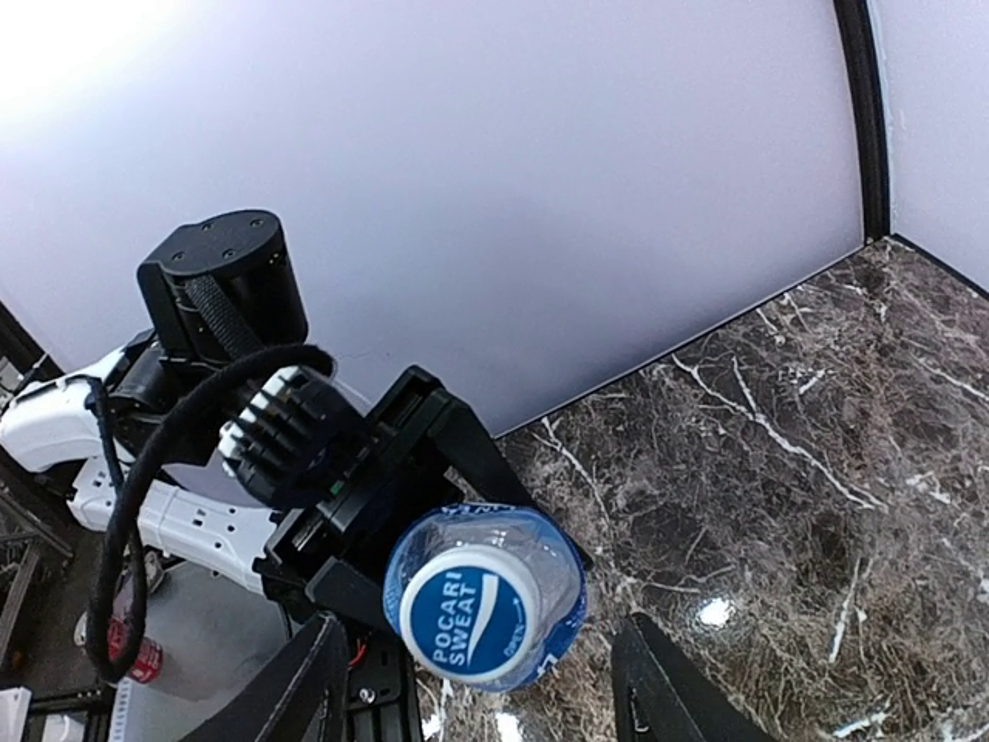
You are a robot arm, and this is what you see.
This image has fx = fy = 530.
Work out how far left or right the bottle cap at pixel (469, 614) is from the claw.

0.3 centimeters to the left

